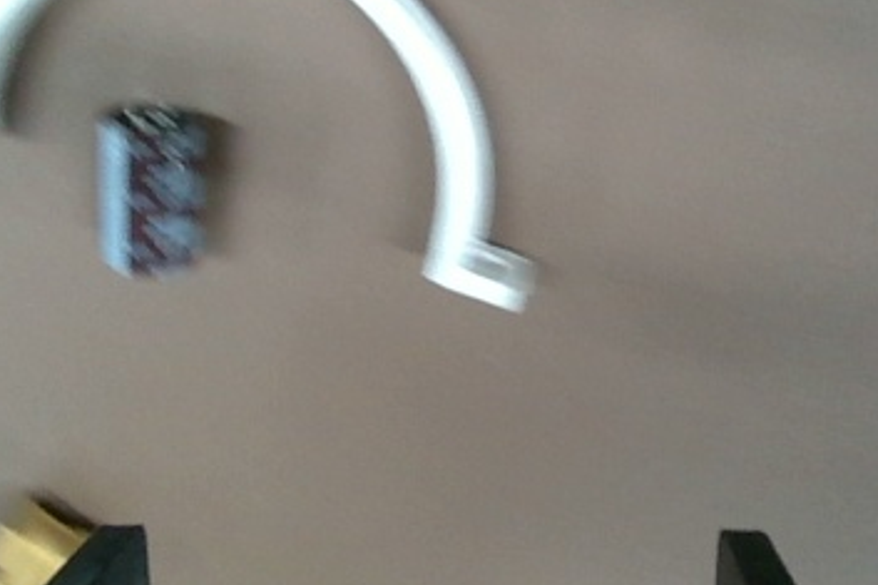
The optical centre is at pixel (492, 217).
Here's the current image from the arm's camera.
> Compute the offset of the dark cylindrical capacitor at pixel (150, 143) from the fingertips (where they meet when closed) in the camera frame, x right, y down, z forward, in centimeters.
(-9.2, -8.4, 12.2)
